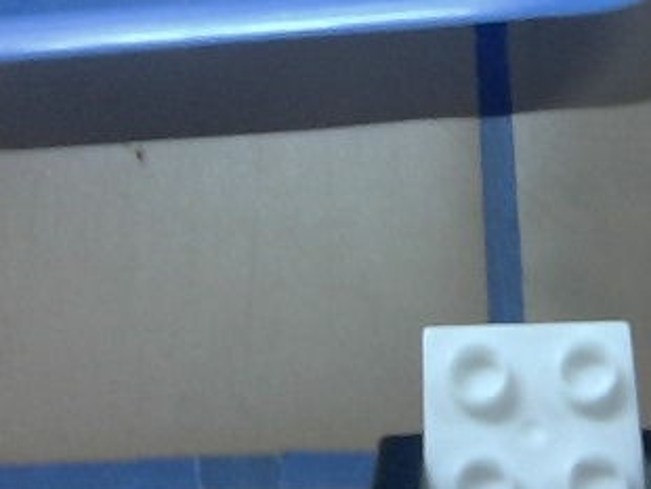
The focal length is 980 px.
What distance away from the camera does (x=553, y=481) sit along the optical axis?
0.14 m

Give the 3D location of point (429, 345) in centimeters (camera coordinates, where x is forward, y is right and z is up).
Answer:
(14.7, 1.6, -1.5)

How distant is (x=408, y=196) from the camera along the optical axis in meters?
0.28

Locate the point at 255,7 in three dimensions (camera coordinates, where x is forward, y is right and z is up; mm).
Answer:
(275, -20, 67)

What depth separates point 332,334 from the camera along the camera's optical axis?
276mm

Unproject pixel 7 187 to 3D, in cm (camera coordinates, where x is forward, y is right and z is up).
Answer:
(31.6, -9.7, 1.8)

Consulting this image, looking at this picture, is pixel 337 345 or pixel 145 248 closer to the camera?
pixel 337 345

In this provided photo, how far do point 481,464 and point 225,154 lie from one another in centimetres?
17.6

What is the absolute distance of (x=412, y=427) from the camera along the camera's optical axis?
0.26m

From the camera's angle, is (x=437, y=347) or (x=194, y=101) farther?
(x=194, y=101)

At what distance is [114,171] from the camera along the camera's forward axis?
30.8 cm

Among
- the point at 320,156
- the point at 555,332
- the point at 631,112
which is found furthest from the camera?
the point at 320,156

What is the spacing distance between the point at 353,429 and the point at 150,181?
9.8 cm

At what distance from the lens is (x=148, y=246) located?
0.30 m

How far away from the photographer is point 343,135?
0.29 metres

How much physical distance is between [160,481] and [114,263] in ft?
0.21

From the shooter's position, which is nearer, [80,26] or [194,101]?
[80,26]

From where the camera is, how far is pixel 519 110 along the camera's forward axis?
0.28m

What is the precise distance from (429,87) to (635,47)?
0.06 m

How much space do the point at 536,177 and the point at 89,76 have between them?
14.7 cm

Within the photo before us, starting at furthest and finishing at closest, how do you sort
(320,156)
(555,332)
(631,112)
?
1. (320,156)
2. (631,112)
3. (555,332)

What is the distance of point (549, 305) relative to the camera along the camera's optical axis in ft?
0.86
